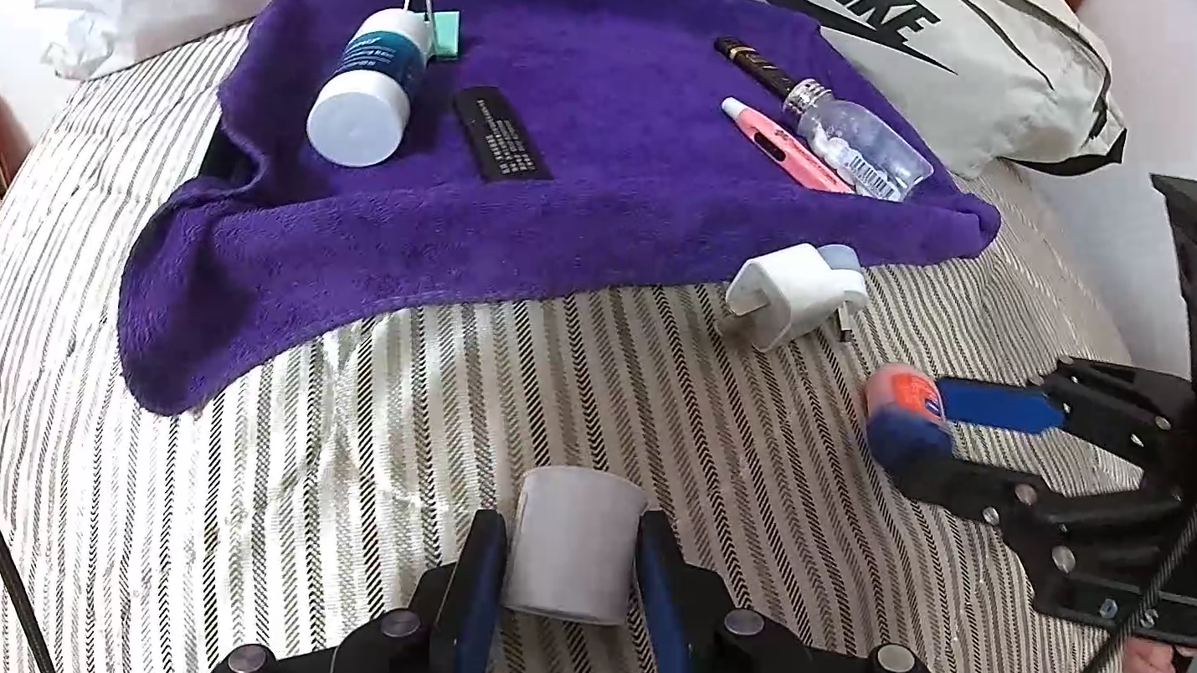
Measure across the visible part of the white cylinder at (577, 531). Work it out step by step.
Physical size ≈ 3.3 cm
Endpoints: (561, 618), (589, 469)
Size in the image = √((589 − 561)² + (618 − 469)²) = 152 px
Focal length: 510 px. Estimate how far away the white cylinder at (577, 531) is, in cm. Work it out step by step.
Depth = focal length × physical size / size in the image = 510 × 3.3 / 152 = 11.1 cm
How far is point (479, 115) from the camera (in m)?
0.173
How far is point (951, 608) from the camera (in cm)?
13.5
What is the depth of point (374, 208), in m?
0.119
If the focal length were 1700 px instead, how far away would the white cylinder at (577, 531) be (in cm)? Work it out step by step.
Depth = focal length × physical size / size in the image = 1700 × 3.3 / 152 = 36.9 cm
